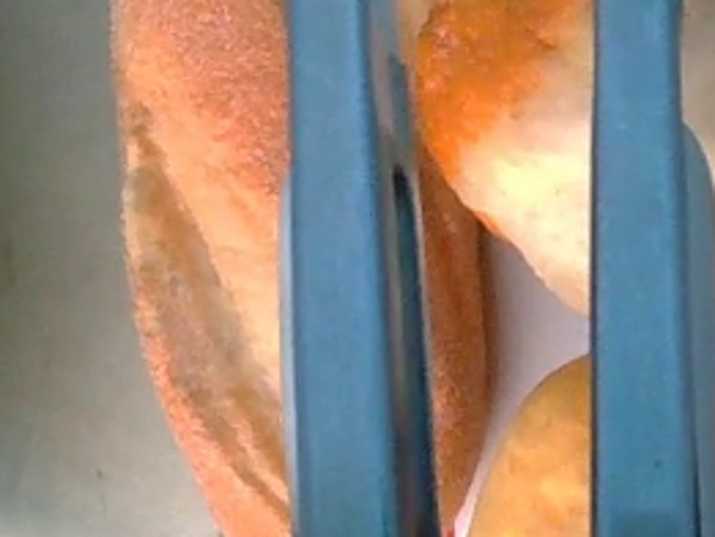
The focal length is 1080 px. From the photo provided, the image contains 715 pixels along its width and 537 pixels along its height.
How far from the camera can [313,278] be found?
0.277 ft

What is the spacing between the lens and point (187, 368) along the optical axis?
203mm

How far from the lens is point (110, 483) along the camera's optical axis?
12.53 inches

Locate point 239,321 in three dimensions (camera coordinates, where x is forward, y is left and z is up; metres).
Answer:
(0.200, 0.021, -0.010)

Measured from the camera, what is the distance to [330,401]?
0.083 meters

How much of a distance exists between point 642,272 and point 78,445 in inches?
10.60

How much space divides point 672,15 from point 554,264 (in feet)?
0.255

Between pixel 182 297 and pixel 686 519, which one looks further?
pixel 182 297

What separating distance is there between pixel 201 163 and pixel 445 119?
0.054 meters

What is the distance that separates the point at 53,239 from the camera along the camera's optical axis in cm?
31.9

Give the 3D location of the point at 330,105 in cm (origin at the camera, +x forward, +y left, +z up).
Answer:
(8.6, 0.2, 1.3)

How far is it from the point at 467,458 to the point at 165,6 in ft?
0.336

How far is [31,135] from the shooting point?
0.318 meters

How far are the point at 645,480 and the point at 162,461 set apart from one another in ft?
0.787

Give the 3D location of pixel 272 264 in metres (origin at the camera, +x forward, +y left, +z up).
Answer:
(0.197, 0.015, 0.001)

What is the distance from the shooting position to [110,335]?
0.309 m

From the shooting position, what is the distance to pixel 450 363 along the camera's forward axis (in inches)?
8.01

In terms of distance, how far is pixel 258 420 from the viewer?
203mm

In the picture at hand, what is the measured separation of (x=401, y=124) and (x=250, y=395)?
4.77 inches
